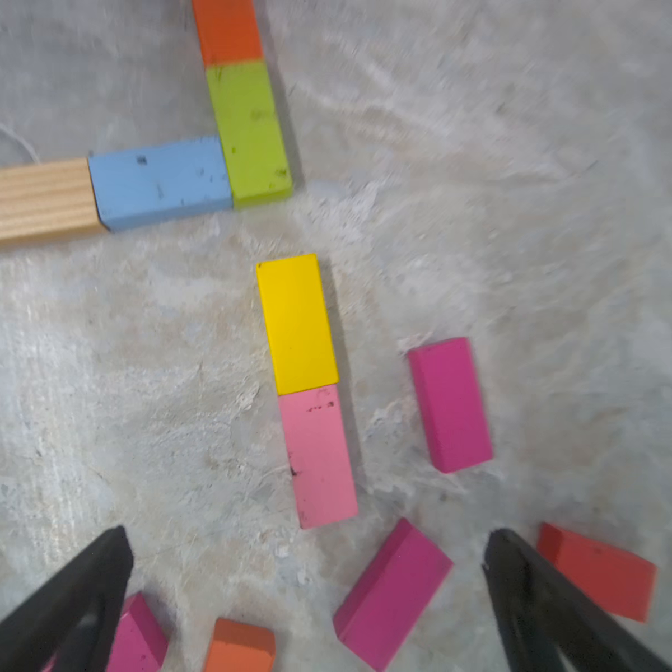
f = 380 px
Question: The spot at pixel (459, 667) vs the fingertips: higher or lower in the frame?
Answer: lower

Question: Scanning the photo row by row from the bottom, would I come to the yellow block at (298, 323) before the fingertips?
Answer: no

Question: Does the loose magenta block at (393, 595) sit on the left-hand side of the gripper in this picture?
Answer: no

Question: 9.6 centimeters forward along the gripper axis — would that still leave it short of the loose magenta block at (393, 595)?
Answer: no

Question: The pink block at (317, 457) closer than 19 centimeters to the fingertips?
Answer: yes

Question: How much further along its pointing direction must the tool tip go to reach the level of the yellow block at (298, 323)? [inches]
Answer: 4 inches

